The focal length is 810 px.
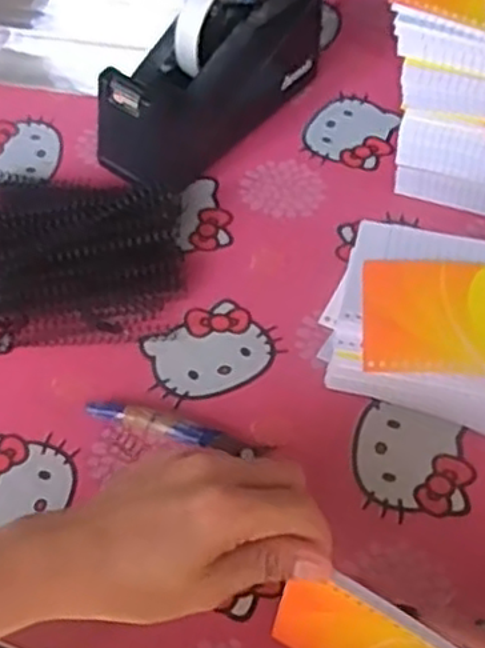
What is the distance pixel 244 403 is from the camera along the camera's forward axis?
53.8cm

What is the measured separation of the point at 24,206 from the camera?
611 millimetres

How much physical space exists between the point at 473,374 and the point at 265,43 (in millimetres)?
327

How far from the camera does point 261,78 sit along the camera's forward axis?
0.658m

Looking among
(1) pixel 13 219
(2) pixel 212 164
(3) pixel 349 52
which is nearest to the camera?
(1) pixel 13 219

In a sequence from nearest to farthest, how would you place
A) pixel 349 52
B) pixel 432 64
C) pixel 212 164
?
pixel 432 64
pixel 212 164
pixel 349 52

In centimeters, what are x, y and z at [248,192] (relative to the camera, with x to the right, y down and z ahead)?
(0.4, -10.4, 65.3)

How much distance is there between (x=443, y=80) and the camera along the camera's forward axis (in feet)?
1.800

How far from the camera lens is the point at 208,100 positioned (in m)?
0.616

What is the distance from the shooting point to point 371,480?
1.651 feet

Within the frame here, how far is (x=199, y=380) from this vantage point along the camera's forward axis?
0.549 meters

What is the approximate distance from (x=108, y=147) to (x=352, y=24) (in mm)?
289

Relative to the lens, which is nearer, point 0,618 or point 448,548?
point 0,618

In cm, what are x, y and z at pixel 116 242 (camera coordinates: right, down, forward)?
(-9.1, -5.9, 58.7)

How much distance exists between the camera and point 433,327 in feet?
1.566

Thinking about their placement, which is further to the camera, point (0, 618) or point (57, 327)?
point (57, 327)

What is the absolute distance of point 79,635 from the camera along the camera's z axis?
1.448ft

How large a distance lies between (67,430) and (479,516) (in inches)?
10.40

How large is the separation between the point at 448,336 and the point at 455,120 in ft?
0.600

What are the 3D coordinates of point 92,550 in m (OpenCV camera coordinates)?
(-0.066, 0.099, 0.348)

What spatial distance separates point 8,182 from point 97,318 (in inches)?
6.18

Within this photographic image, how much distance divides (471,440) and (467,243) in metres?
0.125

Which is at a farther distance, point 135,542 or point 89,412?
point 89,412
